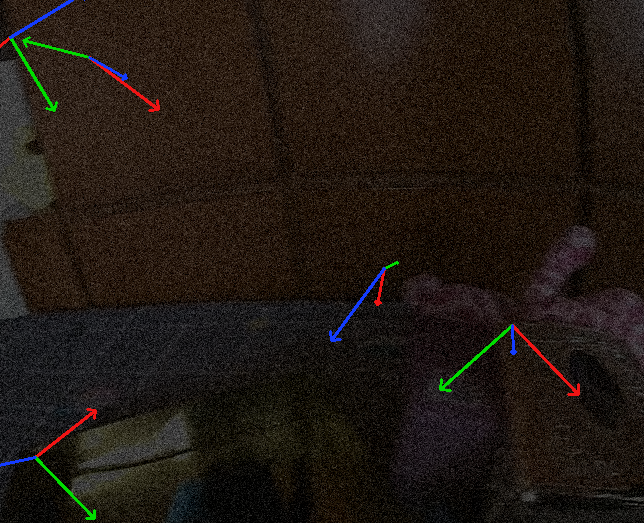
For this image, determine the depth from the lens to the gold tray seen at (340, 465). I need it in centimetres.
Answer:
approximately 34.3 cm
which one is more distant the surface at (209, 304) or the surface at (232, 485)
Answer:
the surface at (209, 304)
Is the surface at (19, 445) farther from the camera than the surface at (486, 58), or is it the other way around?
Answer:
the surface at (486, 58)
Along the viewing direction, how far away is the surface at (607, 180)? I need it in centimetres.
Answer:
approximately 51.8 cm
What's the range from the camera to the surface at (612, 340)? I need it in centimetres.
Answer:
approximately 30.3 cm
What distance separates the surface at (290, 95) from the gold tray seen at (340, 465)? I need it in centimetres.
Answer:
approximately 43.7 cm
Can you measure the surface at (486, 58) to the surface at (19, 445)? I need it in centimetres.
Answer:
approximately 70.8 cm
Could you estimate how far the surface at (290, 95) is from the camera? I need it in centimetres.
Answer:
approximately 56.1 cm
